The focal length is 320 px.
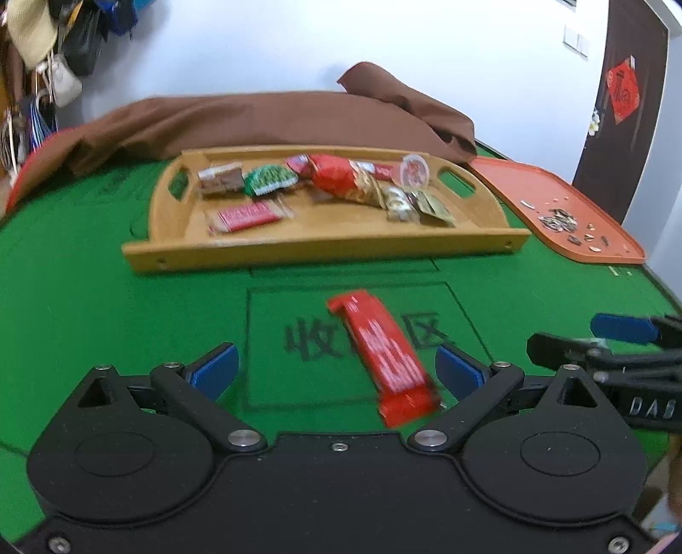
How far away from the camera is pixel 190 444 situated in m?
0.05

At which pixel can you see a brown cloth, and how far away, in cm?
[256, 119], 44.2 cm

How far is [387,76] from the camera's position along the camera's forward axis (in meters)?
0.64

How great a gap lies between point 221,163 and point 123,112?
0.24 metres

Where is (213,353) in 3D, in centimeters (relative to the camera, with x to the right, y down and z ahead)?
(-5.2, 3.5, 12.2)

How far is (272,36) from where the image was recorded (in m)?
0.75

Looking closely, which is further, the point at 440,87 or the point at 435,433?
the point at 440,87

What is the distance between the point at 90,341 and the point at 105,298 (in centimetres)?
4.4

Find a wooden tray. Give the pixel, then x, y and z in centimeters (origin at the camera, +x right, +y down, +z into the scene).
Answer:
[324,243], at (-1.1, -1.9, 24.1)

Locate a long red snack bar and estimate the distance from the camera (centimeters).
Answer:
[384,354], 17.2 centimeters

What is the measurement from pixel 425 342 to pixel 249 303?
121mm

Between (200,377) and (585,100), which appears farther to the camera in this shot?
(585,100)

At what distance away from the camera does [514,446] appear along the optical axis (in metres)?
0.05

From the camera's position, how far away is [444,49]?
0.83m

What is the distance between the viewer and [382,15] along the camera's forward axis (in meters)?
0.75

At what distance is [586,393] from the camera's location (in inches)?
2.69

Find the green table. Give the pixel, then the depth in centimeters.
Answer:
(85, 307), 18.4 centimeters

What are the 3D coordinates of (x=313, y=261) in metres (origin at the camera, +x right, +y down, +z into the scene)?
(-0.021, -0.006, 0.253)

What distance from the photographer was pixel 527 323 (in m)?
0.22

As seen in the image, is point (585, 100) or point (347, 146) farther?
point (585, 100)

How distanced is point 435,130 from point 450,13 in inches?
23.21
